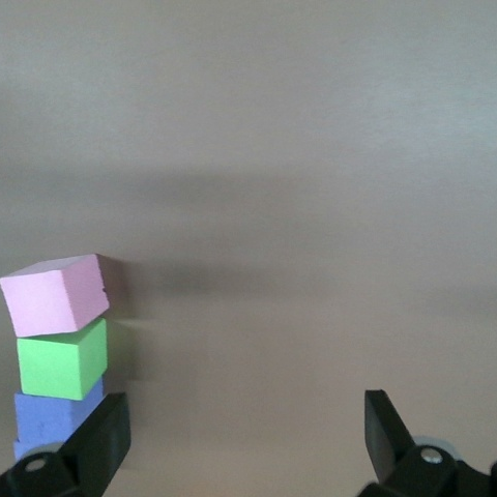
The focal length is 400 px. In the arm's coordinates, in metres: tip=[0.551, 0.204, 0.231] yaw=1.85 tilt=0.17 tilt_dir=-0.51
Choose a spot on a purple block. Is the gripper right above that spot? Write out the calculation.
Purple block: pixel (48, 419)
Spot straight below the gripper: (290, 254)
Error right in the image ~ -0.236 m
Error up in the image ~ -0.156 m
Image right, in the arm's axes = (cos(yaw), sin(yaw)) = (cos(1.85), sin(1.85)) = (-0.276, 0.961)
Image up, in the arm's axes = (-sin(yaw), cos(yaw)) = (-0.961, -0.276)
Move = error right * image right + error up * image up = -0.236 * (-0.276, 0.961) + (-0.156) * (-0.961, -0.276) = (0.215, -0.184) m
Goal = tip + move = (0.551, 0.204) + (0.215, -0.184) = (0.766, 0.020) m
Distance to move = sqrt(0.215**2 + (-0.184)**2) = 0.283 m
Lined up (within 0.02 m)? 0.283 >= 0.02, so no
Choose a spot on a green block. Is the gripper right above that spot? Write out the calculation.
Green block: pixel (61, 367)
Spot straight below the gripper: (290, 254)
Error right in the image ~ -0.213 m
Error up in the image ~ -0.097 m
Image right, in the arm's axes = (cos(yaw), sin(yaw)) = (cos(1.85), sin(1.85)) = (-0.276, 0.961)
Image up, in the arm's axes = (-sin(yaw), cos(yaw)) = (-0.961, -0.276)
Move = error right * image right + error up * image up = -0.213 * (-0.276, 0.961) + (-0.097) * (-0.961, -0.276) = (0.152, -0.178) m
Goal = tip + move = (0.551, 0.204) + (0.152, -0.178) = (0.703, 0.026) m
Distance to move = sqrt(0.152**2 + (-0.178)**2) = 0.234 m
Lined up (within 0.02 m)? 0.234 >= 0.02, so no
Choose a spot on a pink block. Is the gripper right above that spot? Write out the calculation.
Pink block: pixel (57, 295)
Spot straight below the gripper: (290, 254)
Error right in the image ~ -0.205 m
Error up in the image ~ -0.025 m
Image right, in the arm's axes = (cos(yaw), sin(yaw)) = (cos(1.85), sin(1.85)) = (-0.276, 0.961)
Image up, in the arm's axes = (-sin(yaw), cos(yaw)) = (-0.961, -0.276)
Move = error right * image right + error up * image up = -0.205 * (-0.276, 0.961) + (-0.025) * (-0.961, -0.276) = (0.081, -0.190) m
Goal = tip + move = (0.551, 0.204) + (0.081, -0.190) = (0.632, 0.014) m
Distance to move = sqrt(0.081**2 + (-0.190)**2) = 0.207 m
Lined up (within 0.02 m)? 0.207 >= 0.02, so no
